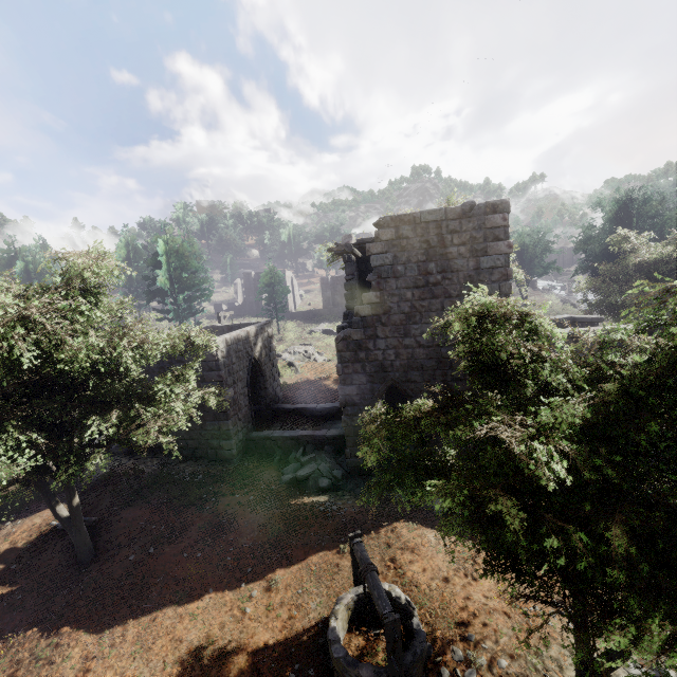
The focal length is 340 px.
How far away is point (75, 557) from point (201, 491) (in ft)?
11.7

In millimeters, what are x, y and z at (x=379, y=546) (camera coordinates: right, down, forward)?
(1135, 5795, 9438)

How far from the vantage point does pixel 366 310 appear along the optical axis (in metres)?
11.9

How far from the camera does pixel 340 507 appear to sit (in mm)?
11336

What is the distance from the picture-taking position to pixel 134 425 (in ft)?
26.0

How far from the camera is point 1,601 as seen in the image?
28.6 feet

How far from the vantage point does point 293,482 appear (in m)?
13.0

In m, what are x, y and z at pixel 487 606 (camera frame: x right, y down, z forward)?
(3.33, 6.01, 7.59)

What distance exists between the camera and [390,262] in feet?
37.6

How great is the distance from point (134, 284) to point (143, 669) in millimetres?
44155

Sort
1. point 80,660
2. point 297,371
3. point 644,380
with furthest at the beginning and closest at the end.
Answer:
point 297,371 → point 80,660 → point 644,380

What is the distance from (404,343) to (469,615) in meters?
7.45

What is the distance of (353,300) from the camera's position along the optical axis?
15336 millimetres

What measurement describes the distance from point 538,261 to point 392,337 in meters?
37.0

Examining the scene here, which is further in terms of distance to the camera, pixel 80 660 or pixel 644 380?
pixel 80 660

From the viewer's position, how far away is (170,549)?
31.4ft

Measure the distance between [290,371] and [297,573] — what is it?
1626 centimetres

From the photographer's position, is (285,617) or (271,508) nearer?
(285,617)

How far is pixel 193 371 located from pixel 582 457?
9.07 metres

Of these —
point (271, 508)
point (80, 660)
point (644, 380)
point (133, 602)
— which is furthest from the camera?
point (271, 508)

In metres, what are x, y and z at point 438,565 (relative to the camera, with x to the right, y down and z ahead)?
(2.55, 5.80, 8.65)

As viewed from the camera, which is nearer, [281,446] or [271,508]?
[271,508]

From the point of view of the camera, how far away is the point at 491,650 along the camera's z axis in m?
6.78
